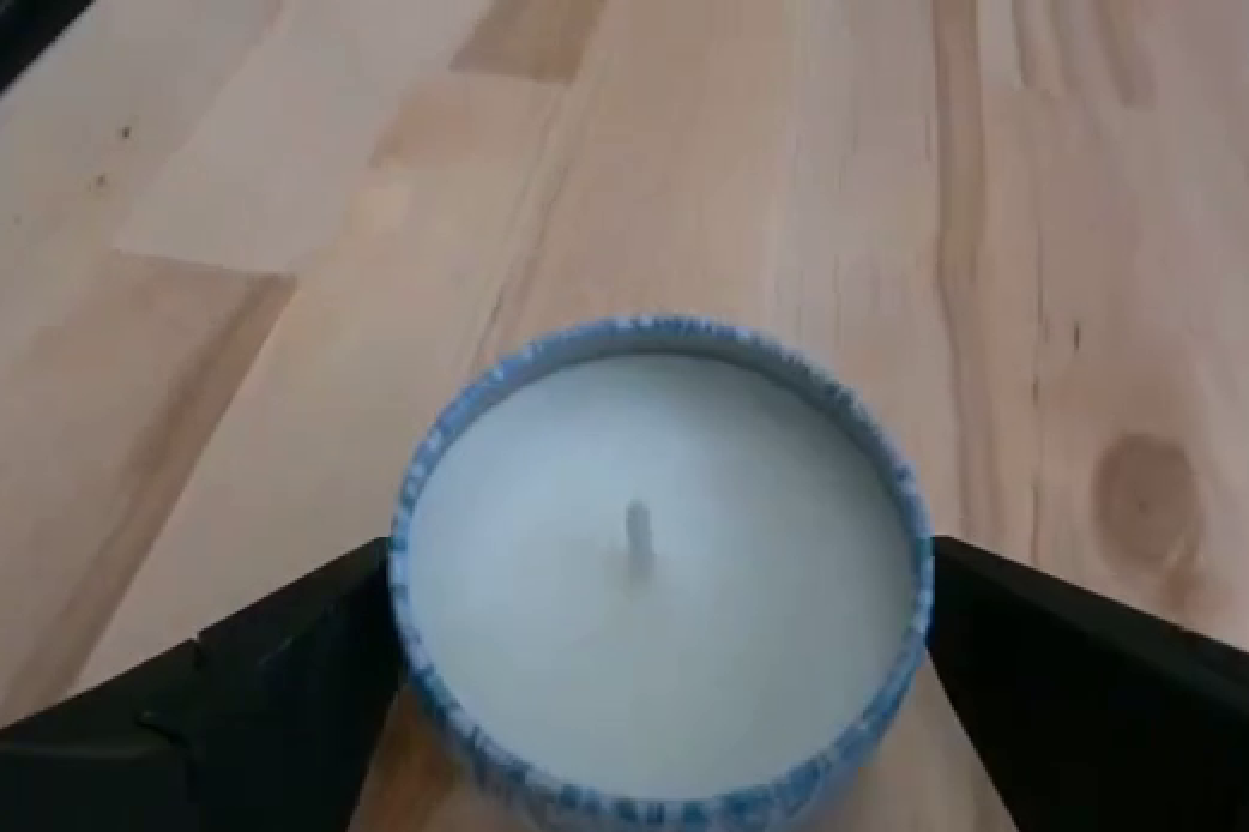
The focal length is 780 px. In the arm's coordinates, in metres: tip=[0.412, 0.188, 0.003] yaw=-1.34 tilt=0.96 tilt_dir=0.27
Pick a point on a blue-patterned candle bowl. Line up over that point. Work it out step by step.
Blue-patterned candle bowl: pixel (658, 576)
Going straight down, the gripper lands at: (680, 564)
Gap right in the picture: about -0.003 m
Gap up in the picture: about -0.008 m
Picture right, in the arm's axes = (cos(yaw), sin(yaw)) = (cos(-1.34), sin(-1.34)) = (0.229, -0.973)
Picture up, in the arm's axes = (-sin(yaw), cos(yaw)) = (0.973, 0.229)
Move = gap right * picture right + gap up * picture up = -0.003 * (0.229, -0.973) + (-0.008) * (0.973, 0.229) = (-0.008, 0.001) m
New position = tip + move = (0.412, 0.188) + (-0.008, 0.001) = (0.404, 0.189) m
Distance to move = sqrt((-0.008)^2 + 0.001^2) = 0.008 m
Lined up before moving (within 0.02 m)? 0.008 < 0.02, so yes
